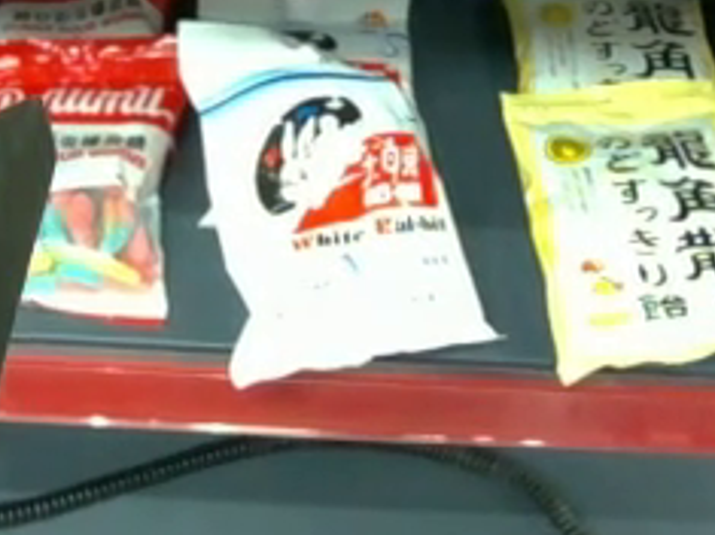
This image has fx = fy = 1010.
### Determine whether the snack bag at <327, 193> is narrower than 7 centimetres. Format: JSON
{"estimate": false}

